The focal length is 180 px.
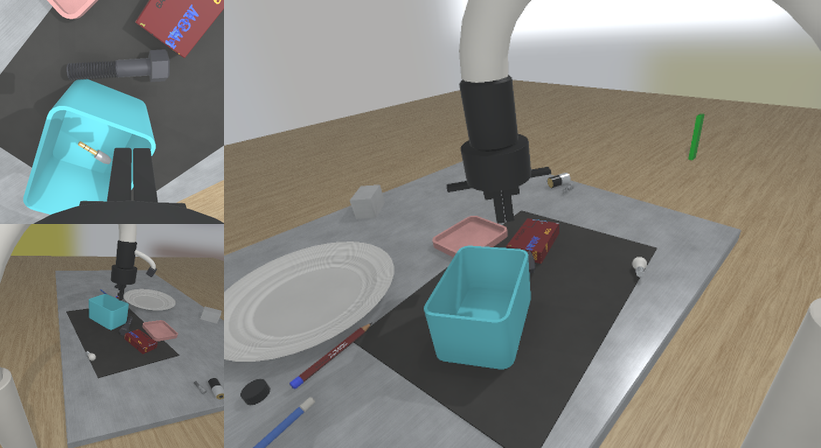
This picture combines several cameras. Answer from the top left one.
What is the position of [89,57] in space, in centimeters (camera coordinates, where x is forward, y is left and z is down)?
(21.2, 2.5, -6.5)

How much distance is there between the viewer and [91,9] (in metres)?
0.188

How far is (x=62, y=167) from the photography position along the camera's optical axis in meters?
0.275

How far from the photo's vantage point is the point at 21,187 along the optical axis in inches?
12.75

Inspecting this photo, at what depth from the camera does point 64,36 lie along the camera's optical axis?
203mm

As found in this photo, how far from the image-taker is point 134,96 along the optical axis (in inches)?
9.11

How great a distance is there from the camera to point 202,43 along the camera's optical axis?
0.639 feet

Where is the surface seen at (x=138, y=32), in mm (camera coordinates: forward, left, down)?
(195, -30, -89)

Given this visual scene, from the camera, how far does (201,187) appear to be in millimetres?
302

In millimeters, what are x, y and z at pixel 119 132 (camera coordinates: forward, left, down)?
(255, -12, 27)

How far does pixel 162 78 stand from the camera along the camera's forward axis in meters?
0.188

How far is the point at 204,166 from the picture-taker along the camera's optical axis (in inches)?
11.06
